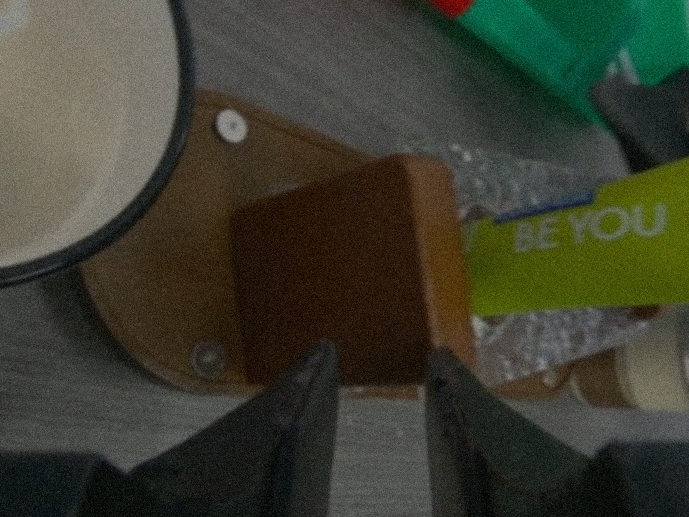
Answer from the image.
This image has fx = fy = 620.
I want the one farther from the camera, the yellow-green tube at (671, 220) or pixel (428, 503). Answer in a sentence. Of the yellow-green tube at (671, 220) and pixel (428, 503), the one sitting further away is pixel (428, 503).
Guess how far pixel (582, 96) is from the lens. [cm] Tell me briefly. In camera coordinates, pixel (582, 96) has a depth of 41.5 cm.
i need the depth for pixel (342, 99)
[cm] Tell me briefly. The picture puts pixel (342, 99) at a depth of 29.8 cm.
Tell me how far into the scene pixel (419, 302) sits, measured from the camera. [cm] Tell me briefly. Along the camera's viewing axis, pixel (419, 302) is 15.6 cm out.
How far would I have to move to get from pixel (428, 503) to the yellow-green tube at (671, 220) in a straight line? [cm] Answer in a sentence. Taking depth into account, pixel (428, 503) and the yellow-green tube at (671, 220) are 20.3 cm apart.
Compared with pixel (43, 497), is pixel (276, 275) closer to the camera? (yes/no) no
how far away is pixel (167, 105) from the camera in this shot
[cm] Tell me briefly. The distance between the lens and pixel (167, 105) is 12.2 cm.
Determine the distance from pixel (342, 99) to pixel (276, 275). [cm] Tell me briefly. The distance separating pixel (342, 99) and pixel (276, 275) is roughly 13.0 cm.
